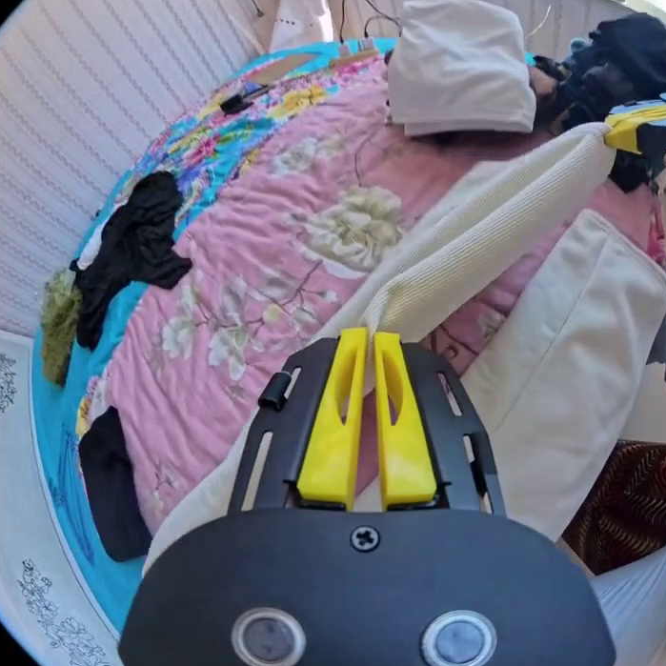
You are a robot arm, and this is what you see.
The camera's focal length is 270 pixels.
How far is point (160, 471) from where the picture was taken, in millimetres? Approximately 399 mm
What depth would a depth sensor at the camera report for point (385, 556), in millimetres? Approximately 42 mm
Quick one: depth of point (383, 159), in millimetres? Approximately 438 mm
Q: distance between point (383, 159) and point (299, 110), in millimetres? Approximately 432 mm
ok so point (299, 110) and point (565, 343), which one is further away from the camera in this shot Point (299, 110)
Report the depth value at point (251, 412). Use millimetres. Approximately 373 mm
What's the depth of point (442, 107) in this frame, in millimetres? Approximately 318 mm
